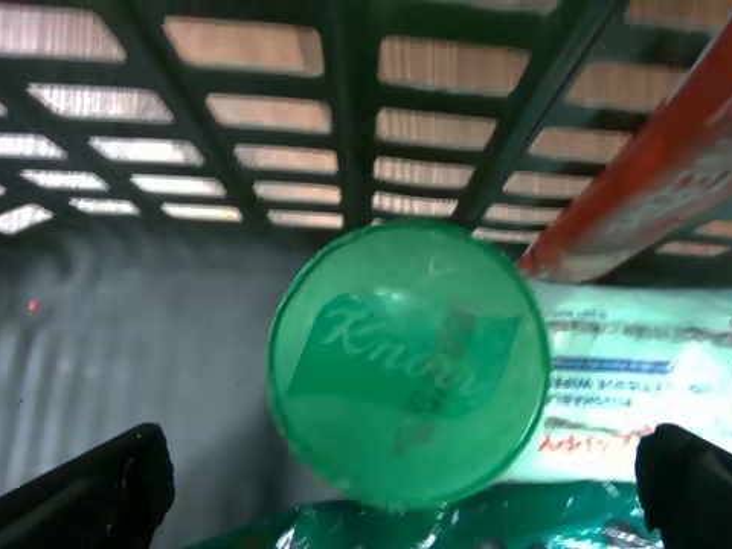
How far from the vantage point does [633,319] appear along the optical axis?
0.17 meters

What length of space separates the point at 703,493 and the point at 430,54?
8.6 centimetres

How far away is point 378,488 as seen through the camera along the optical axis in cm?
10.7

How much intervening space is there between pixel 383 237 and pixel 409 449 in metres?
0.05

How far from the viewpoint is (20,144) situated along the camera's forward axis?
135 millimetres

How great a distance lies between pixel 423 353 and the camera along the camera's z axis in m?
0.11

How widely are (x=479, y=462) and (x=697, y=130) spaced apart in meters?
0.08

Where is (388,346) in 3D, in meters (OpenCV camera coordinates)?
(0.005, 0.016, 0.111)

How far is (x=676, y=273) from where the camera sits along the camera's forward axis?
18.0 centimetres

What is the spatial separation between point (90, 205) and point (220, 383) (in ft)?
0.26

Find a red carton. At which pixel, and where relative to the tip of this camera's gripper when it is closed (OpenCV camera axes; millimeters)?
[715,139], offset (52, -57, -15)

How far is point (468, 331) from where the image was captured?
111 millimetres

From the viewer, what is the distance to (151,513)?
0.09m

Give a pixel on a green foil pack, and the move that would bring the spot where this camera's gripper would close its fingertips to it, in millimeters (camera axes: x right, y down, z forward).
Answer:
(426, 525), offset (12, 47, 64)

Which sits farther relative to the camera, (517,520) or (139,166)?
(517,520)

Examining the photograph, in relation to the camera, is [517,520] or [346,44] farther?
[517,520]

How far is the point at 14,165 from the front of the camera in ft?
0.48

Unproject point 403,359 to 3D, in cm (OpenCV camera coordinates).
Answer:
(0.9, 1.9, 11.1)

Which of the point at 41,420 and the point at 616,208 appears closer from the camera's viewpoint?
the point at 616,208

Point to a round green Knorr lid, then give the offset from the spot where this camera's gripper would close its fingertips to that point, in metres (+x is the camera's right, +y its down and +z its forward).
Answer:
[410, 363], offset (0.002, -0.014, 0.016)
